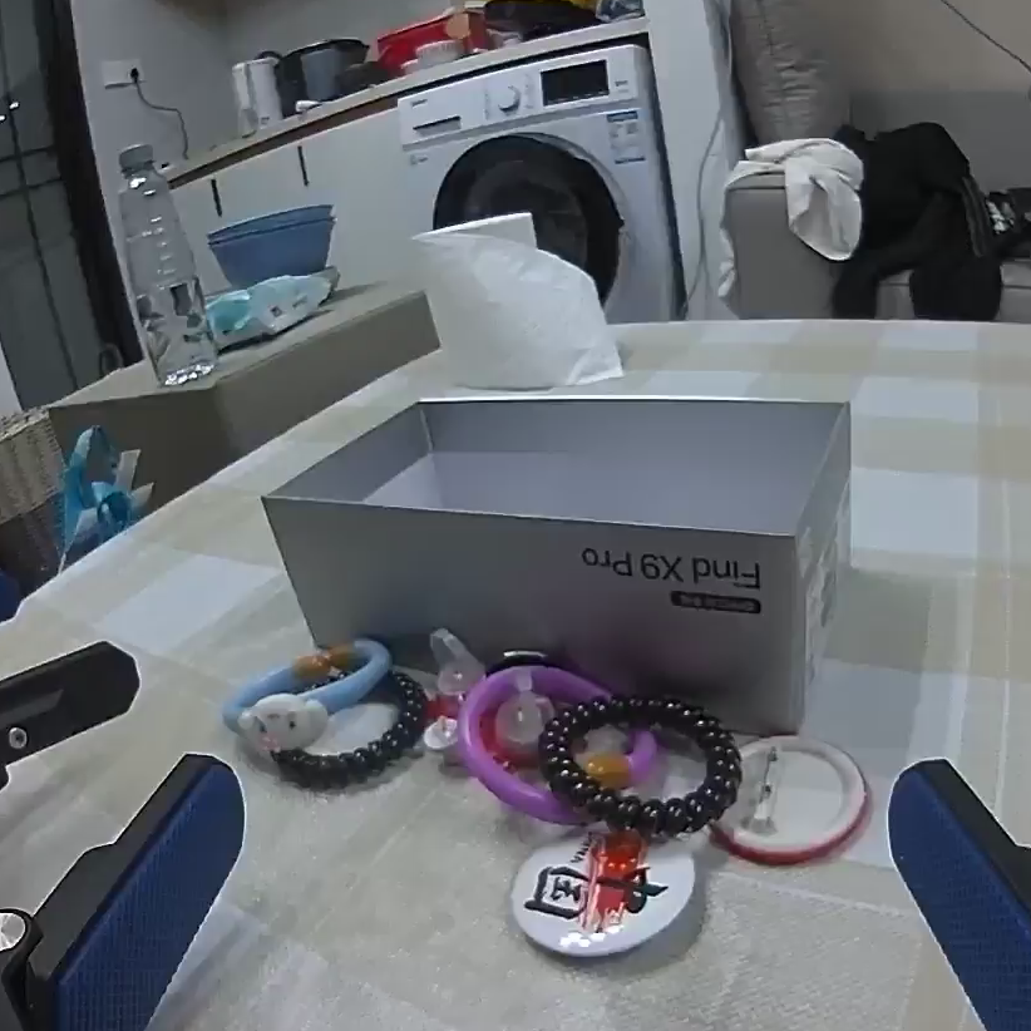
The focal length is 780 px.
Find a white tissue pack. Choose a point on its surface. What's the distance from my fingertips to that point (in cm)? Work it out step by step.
Where the fingertips would meet: at (577, 752), depth ≈ 12.9 cm
White tissue pack: at (517, 315), depth ≈ 53.9 cm
Forward = object depth - fingertip depth = 53.9 - 12.9 = 41.0 cm
Right of the fingertips ≈ -4.0 cm
Down from the fingertips ≈ -19.7 cm
Straight-line distance = sqrt(forward^2 + right^2 + down^2) = sqrt(41.0^2 + (-4.0)^2 + (-19.7)^2) = 45.7 cm
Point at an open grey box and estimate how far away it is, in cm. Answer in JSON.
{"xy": [560, 572], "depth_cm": 21.1}
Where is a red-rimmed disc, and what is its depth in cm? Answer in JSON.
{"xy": [792, 804], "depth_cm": 18.1}
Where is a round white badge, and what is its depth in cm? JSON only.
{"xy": [597, 898], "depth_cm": 16.0}
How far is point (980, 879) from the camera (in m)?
0.077
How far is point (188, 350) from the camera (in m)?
0.602
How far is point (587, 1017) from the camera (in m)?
0.139
